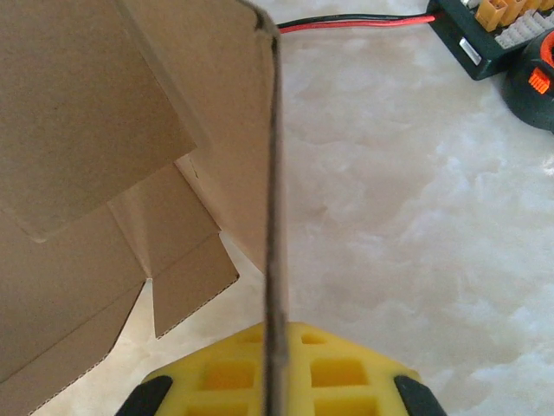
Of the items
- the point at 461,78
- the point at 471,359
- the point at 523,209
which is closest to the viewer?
the point at 471,359

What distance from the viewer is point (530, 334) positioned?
16.6 centimetres

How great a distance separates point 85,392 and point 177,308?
8.0cm

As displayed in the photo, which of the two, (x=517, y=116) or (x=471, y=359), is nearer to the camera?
(x=471, y=359)

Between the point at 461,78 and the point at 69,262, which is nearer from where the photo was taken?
the point at 69,262

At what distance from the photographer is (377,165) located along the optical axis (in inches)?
8.17

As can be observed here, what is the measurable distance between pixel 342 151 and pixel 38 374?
20.6cm

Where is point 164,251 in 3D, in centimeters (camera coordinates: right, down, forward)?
(-6.5, 2.3, 19.8)

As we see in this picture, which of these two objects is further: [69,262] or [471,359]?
[69,262]

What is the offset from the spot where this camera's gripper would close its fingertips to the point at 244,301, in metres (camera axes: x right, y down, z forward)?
(-0.019, 0.014, 0.094)

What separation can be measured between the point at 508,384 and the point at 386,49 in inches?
8.40

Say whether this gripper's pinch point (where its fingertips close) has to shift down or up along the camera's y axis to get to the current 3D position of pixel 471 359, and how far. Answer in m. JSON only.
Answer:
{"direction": "down", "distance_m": 0.037}

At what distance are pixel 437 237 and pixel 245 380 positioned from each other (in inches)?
6.01

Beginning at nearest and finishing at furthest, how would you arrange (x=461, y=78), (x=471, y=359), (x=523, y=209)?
(x=471, y=359), (x=523, y=209), (x=461, y=78)

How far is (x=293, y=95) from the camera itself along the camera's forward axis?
233 millimetres

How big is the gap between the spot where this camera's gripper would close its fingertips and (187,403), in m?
0.040

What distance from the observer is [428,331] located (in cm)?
17.2

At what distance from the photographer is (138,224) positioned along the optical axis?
0.678 feet

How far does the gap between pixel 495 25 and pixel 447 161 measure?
97mm

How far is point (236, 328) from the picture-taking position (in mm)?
183

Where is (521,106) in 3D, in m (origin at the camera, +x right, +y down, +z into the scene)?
(0.145, -0.062, 0.200)

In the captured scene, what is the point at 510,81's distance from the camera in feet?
0.671

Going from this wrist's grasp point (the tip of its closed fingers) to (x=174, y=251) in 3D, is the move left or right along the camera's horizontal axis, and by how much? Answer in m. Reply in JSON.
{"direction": "left", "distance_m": 0.060}

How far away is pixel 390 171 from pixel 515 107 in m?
0.086

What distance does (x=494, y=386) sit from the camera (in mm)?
160

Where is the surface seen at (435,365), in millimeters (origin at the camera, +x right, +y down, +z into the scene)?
(78, 76, 166)

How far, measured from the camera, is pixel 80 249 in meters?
0.203
